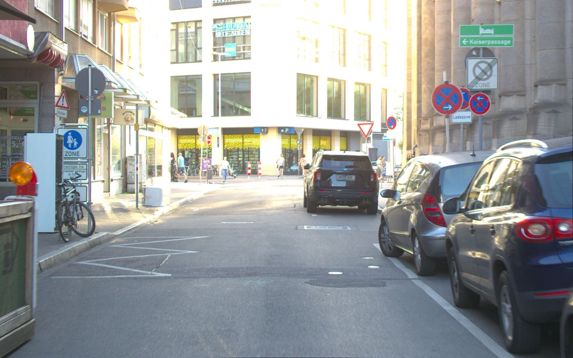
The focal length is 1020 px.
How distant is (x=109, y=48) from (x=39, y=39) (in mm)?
10948

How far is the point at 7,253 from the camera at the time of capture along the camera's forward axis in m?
7.85

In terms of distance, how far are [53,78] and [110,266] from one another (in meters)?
14.3

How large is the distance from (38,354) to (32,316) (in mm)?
450

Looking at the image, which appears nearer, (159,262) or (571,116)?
(159,262)

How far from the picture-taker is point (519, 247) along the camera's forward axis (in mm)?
7900

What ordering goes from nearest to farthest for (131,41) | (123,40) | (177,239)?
(177,239) → (123,40) → (131,41)

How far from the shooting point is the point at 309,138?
79.8 m

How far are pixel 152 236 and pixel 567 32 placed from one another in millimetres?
9130

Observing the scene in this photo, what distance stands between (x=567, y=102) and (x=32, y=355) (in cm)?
1451

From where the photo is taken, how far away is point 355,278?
43.2ft

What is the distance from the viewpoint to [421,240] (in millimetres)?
13931

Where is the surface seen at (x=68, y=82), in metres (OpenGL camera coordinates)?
(-5.91, 2.52, -27.94)

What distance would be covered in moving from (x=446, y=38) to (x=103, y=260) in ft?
68.8

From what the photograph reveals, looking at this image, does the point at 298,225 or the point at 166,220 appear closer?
the point at 298,225

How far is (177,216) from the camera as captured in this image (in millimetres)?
26848

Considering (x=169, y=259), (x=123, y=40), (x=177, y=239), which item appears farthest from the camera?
(x=123, y=40)

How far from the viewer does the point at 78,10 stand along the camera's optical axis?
30180mm

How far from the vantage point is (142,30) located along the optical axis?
42.7 m

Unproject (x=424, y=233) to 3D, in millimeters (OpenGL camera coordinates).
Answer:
(1867, -767, -13661)

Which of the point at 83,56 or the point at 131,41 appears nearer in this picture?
the point at 83,56

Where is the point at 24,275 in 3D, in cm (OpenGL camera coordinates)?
(-213, -82, -840)

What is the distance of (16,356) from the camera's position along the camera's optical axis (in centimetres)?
808
